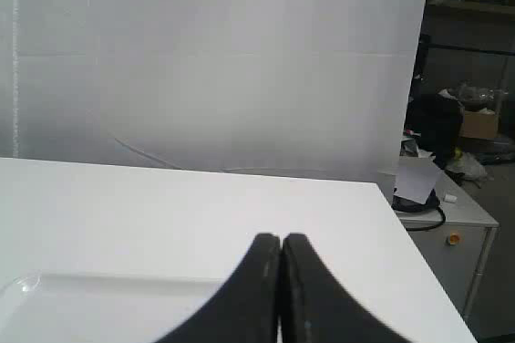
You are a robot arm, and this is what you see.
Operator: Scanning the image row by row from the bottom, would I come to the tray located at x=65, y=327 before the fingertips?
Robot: yes
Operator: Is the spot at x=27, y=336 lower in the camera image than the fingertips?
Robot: yes
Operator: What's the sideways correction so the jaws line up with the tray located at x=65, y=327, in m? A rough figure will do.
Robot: left by 0.18 m
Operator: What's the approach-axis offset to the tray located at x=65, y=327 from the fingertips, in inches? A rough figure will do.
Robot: about 8 in
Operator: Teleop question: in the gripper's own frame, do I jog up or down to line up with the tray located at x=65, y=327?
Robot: down
